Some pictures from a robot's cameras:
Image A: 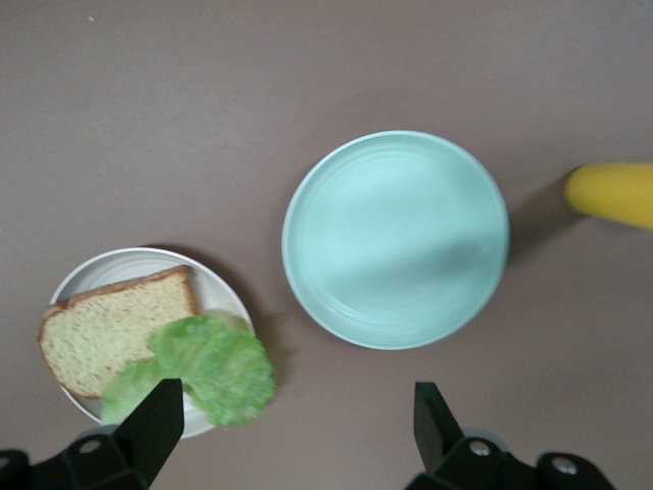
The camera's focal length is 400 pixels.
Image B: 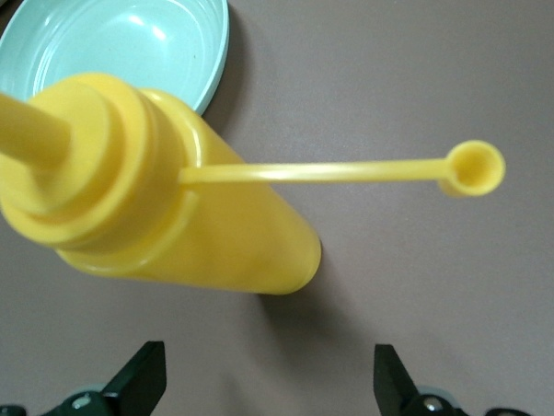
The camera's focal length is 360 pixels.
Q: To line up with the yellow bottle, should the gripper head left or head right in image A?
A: Right.
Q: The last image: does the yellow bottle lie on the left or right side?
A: Left.
